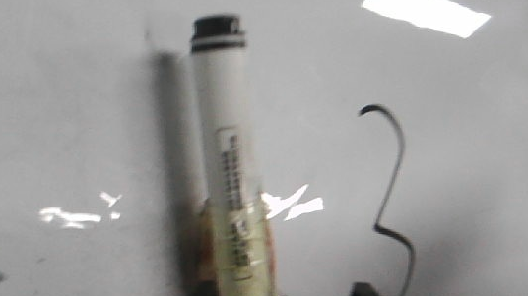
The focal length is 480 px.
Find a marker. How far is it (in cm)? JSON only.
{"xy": [229, 180], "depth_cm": 14.0}
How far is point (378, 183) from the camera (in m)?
0.216
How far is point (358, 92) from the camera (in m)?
0.202
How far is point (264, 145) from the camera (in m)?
0.174
